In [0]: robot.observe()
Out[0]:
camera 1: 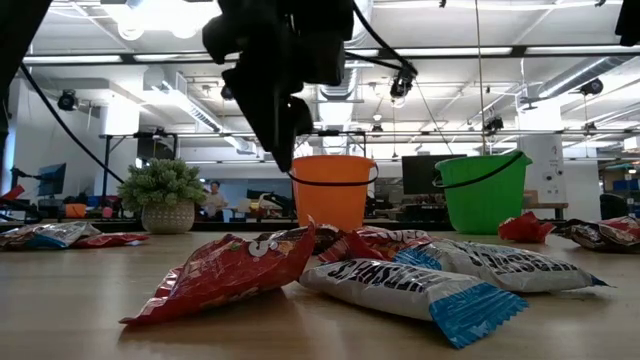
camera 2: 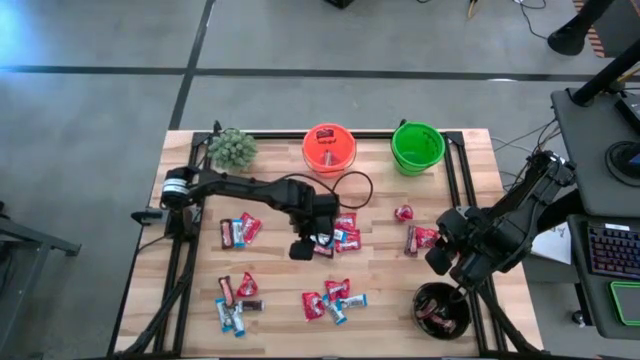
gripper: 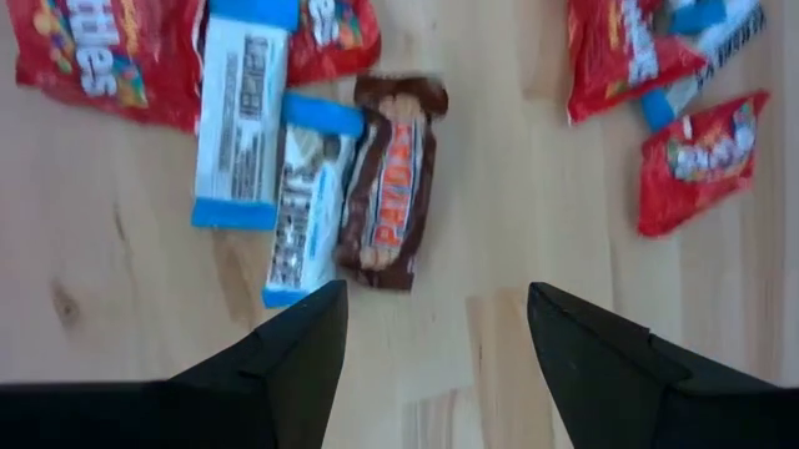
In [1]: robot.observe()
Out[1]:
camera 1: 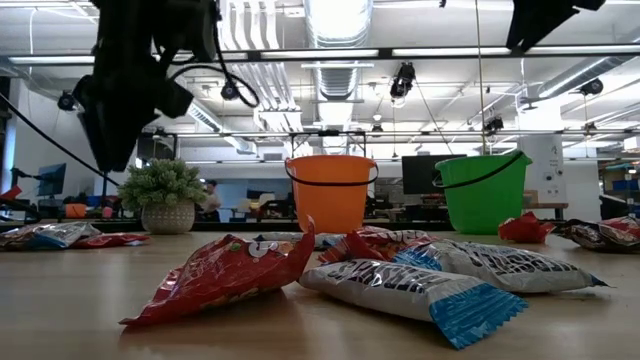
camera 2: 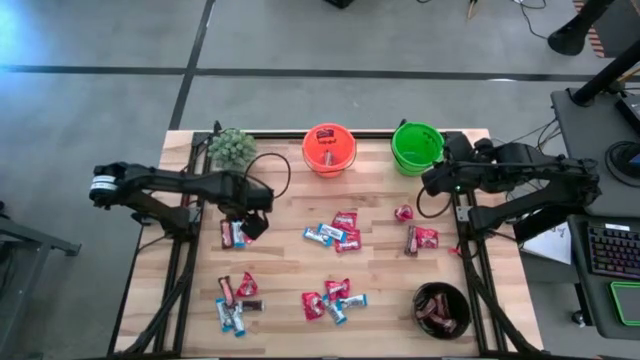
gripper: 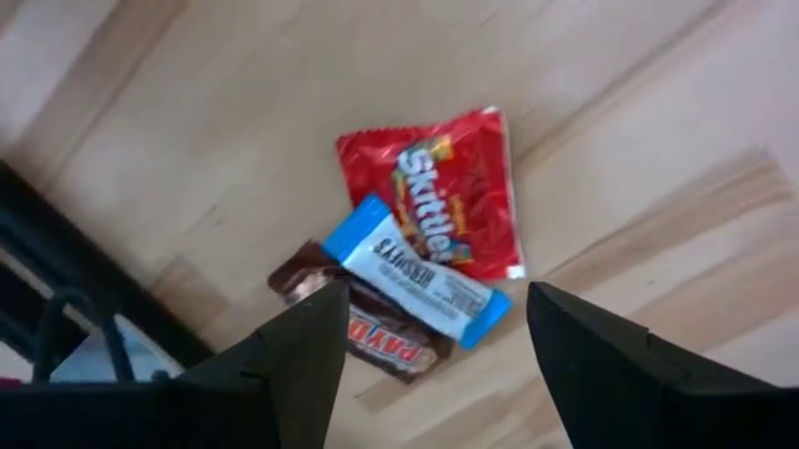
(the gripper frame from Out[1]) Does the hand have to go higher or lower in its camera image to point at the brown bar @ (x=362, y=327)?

down

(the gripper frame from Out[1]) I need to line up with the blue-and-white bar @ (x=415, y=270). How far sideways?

0.4cm to the left

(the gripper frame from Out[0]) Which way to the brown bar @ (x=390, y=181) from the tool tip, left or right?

left

